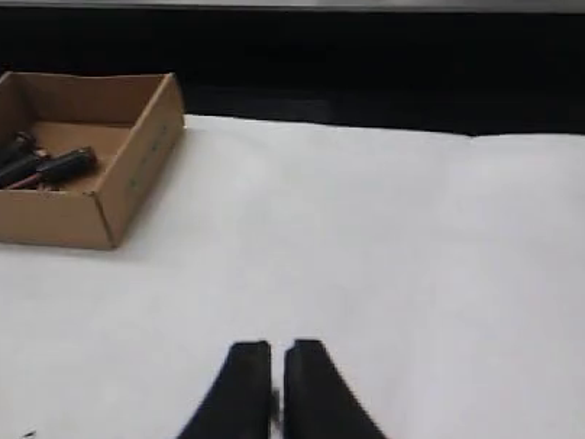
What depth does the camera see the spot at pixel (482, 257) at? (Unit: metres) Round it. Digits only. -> 0.43
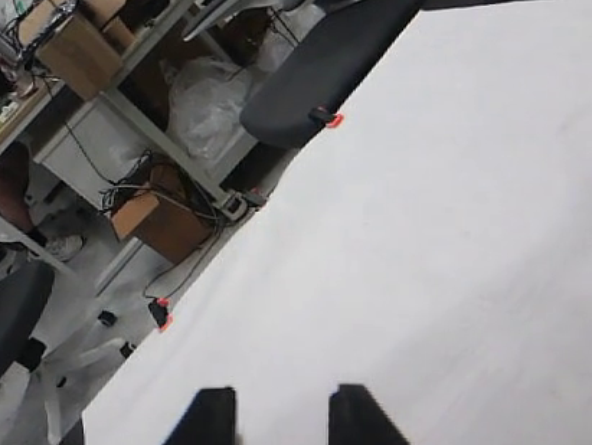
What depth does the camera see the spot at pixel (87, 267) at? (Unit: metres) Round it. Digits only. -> 2.92
